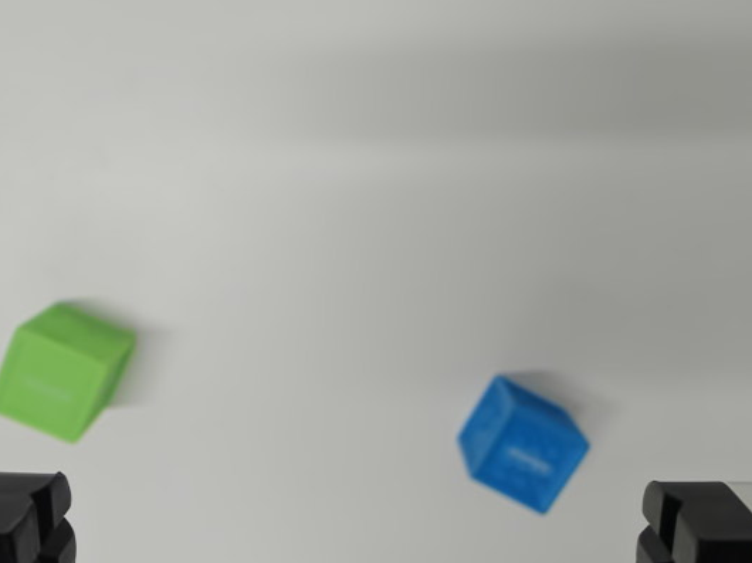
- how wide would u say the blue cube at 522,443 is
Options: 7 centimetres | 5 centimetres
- 7 centimetres
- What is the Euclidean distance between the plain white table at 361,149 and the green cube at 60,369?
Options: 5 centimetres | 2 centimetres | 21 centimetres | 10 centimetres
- 21 centimetres
